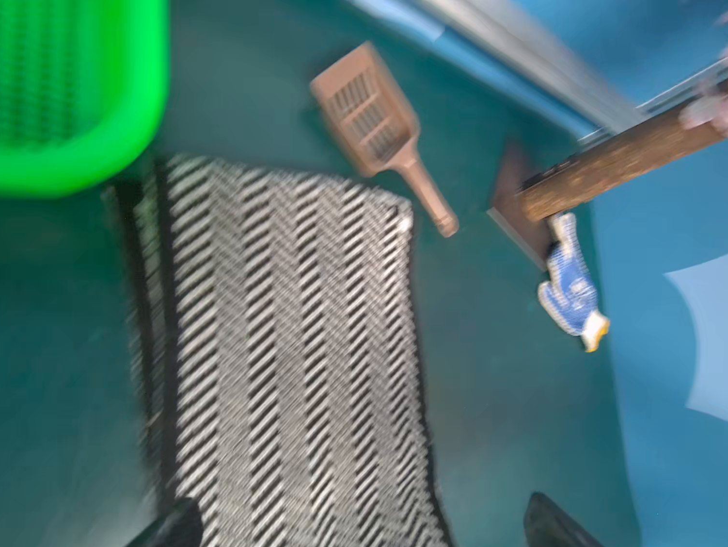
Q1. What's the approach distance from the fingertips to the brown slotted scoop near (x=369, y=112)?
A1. around 12.2 in

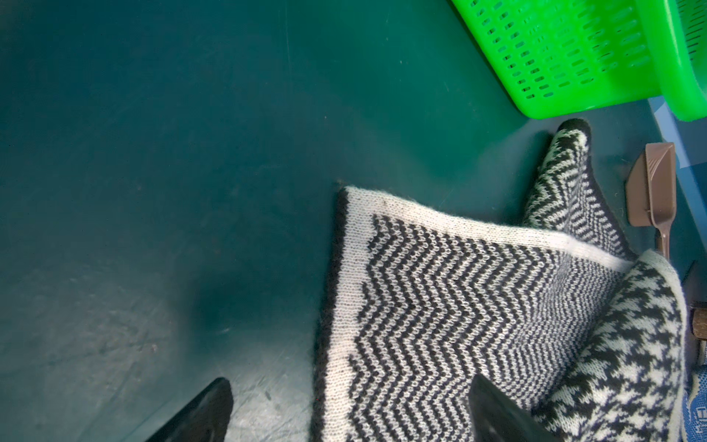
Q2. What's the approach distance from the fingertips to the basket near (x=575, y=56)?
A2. around 4.8 in

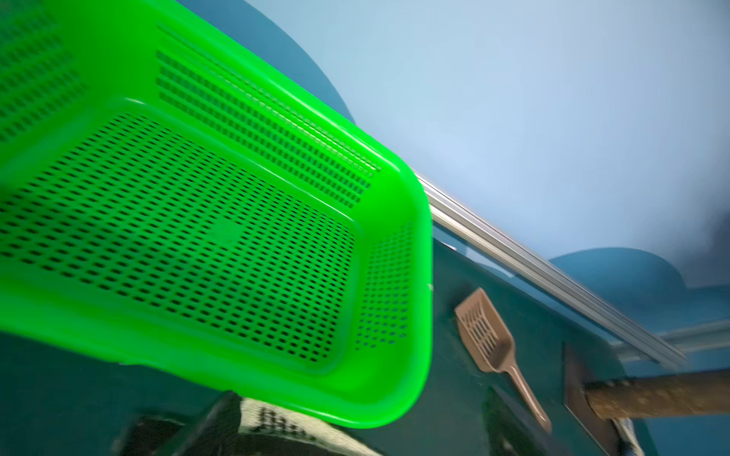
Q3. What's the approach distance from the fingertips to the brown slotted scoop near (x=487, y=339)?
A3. around 7.6 in

